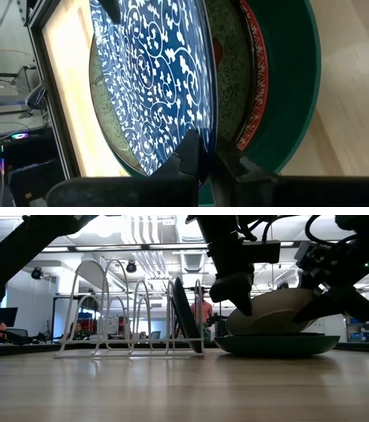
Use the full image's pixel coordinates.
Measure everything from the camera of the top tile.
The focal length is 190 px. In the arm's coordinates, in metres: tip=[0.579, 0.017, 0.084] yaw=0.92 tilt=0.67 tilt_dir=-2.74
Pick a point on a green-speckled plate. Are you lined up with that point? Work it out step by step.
Green-speckled plate: pixel (230, 86)
Spot straight below the gripper: (234, 126)
Error right in the picture ~ -0.003 m
Error up in the picture ~ 0.033 m
Picture right, in the arm's axes = (cos(yaw), sin(yaw)) = (cos(0.92), sin(0.92)) = (0.606, 0.796)
Picture up, in the arm's axes = (-sin(yaw), cos(yaw)) = (-0.796, 0.606)
Move = error right * picture right + error up * picture up = -0.003 * (0.606, 0.796) + 0.033 * (-0.796, 0.606) = (-0.028, 0.018) m
Target = tip + move = (0.579, 0.017) + (-0.028, 0.018) = (0.551, 0.035) m
Distance to move = sqrt((-0.028)**2 + 0.018**2) = 0.033 m
Lined up (within 0.02 m)? 0.033 >= 0.02, so no
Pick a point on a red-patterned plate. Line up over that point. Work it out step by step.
Red-patterned plate: pixel (260, 69)
Spot straight below the gripper: (234, 126)
Error right in the picture ~ 0.020 m
Error up in the picture ~ 0.045 m
Picture right, in the arm's axes = (cos(yaw), sin(yaw)) = (cos(0.92), sin(0.92)) = (0.606, 0.796)
Picture up, in the arm's axes = (-sin(yaw), cos(yaw)) = (-0.796, 0.606)
Move = error right * picture right + error up * picture up = 0.020 * (0.606, 0.796) + 0.045 * (-0.796, 0.606) = (-0.024, 0.043) m
Target = tip + move = (0.579, 0.017) + (-0.024, 0.043) = (0.555, 0.060) m
Distance to move = sqrt((-0.024)**2 + 0.043**2) = 0.049 m
Already lined up (within 0.02 m)? 0.049 >= 0.02, so no
